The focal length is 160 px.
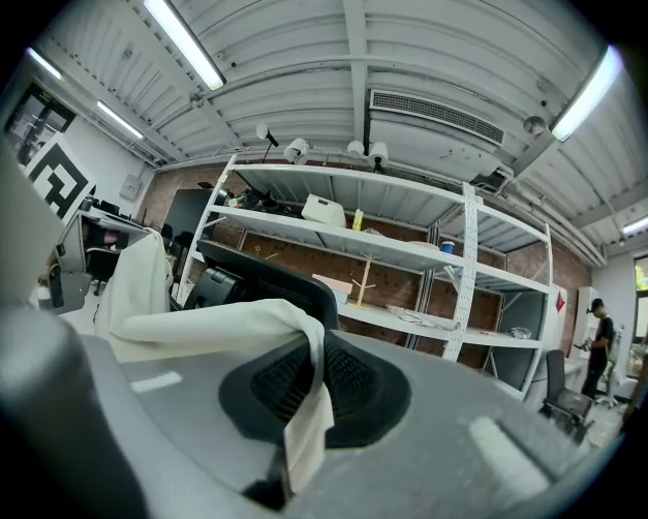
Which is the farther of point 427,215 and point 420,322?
point 427,215

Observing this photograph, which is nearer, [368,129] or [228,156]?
[368,129]

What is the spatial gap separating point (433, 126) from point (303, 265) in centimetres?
178.0

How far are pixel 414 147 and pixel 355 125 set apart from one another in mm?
630

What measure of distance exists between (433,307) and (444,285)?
237 millimetres

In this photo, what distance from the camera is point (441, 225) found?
1.215 metres

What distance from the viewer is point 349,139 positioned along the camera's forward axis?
64.44 inches

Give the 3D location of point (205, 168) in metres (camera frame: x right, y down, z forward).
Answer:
(-2.169, -1.660, 2.164)

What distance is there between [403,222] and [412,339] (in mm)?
1080

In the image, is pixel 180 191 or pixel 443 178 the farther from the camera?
pixel 180 191

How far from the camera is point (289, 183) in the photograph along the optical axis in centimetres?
127.2

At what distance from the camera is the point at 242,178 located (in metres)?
1.318

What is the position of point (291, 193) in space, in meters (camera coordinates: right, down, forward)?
(-0.315, -0.648, 1.448)

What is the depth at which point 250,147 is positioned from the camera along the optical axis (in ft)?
5.975

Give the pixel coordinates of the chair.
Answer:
(268,275)

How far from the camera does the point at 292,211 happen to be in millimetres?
1035

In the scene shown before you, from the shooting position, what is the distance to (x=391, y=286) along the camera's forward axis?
54.22 inches

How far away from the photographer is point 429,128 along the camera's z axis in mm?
967
